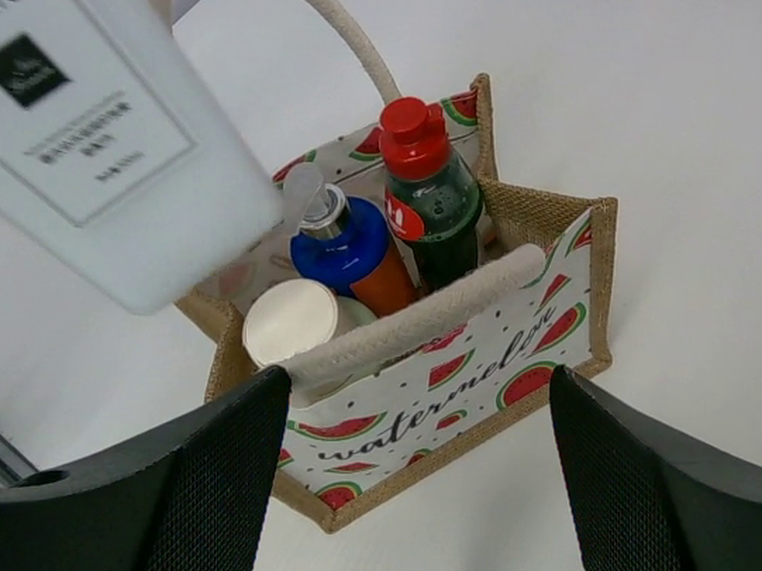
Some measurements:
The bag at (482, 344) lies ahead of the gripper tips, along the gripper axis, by 73 millimeters.
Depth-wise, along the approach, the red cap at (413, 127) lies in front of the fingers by 124 millimeters.
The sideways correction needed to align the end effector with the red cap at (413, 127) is 3 millimeters to the left.
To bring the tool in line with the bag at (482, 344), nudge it right.
